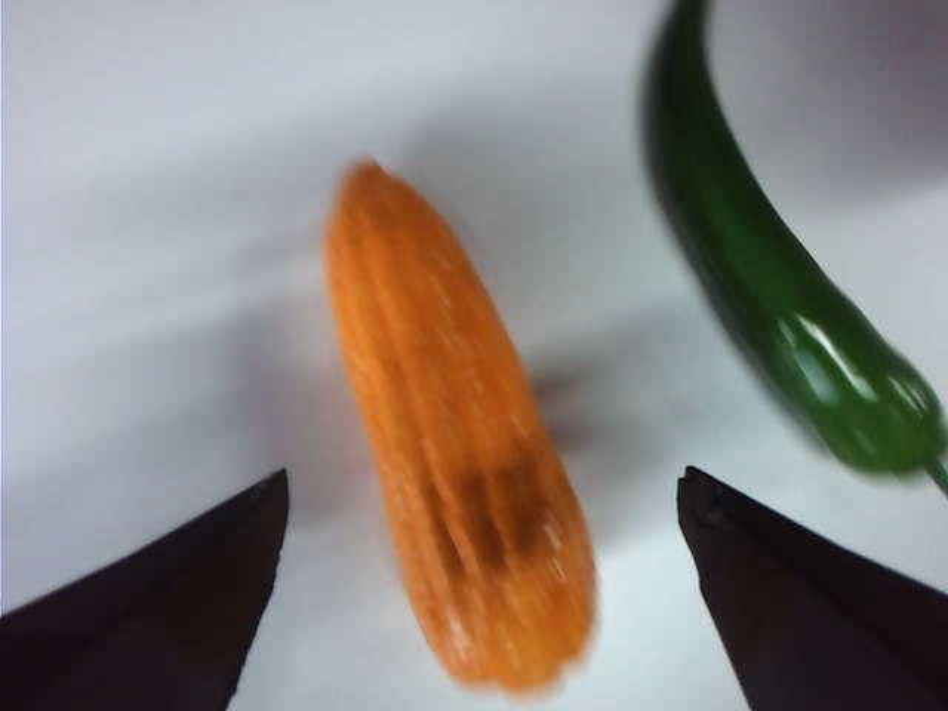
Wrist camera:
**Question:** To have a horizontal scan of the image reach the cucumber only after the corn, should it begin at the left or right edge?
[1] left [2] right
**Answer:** [1]

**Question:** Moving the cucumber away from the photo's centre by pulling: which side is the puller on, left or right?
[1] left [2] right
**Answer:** [2]

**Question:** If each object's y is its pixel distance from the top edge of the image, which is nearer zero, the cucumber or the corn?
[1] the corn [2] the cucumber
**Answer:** [2]

